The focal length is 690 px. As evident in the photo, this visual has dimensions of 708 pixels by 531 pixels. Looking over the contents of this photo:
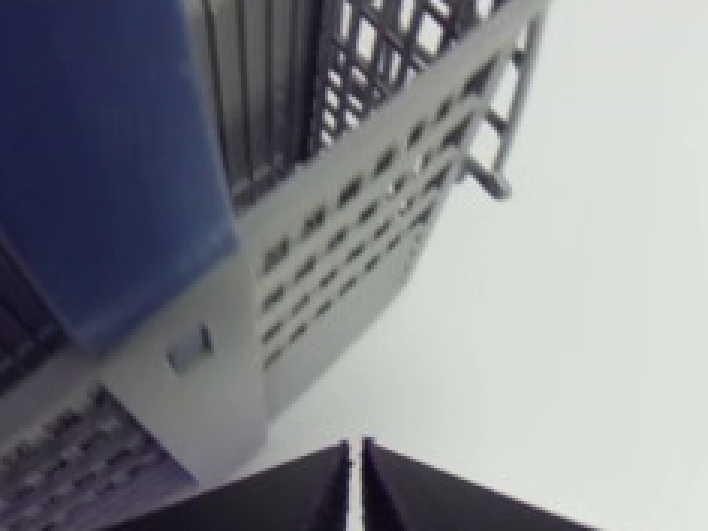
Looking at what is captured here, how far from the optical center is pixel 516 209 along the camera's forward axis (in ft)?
0.70

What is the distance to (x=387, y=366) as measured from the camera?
18.7 centimetres

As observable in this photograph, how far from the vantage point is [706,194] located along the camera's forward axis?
22.5cm

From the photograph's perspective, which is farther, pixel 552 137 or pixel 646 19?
pixel 646 19

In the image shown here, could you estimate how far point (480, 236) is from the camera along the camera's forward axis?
0.21 m

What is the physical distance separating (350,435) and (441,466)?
26 mm

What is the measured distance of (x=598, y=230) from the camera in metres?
0.21

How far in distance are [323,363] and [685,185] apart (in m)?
0.15

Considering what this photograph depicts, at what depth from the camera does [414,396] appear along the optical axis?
0.18m

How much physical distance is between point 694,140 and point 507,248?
3.82 inches

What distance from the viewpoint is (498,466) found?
0.583ft

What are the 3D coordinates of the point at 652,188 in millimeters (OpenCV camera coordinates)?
(104, -27, 223)

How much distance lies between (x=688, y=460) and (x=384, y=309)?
4.06 inches

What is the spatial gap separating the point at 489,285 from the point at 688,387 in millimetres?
71

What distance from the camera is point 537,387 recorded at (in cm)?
18.8

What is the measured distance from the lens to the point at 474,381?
188 millimetres

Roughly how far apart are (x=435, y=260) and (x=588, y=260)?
0.165ft

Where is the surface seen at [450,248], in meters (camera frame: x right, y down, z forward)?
(0.029, -0.005, 0.204)

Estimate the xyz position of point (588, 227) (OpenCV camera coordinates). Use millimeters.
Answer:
(76, -12, 213)
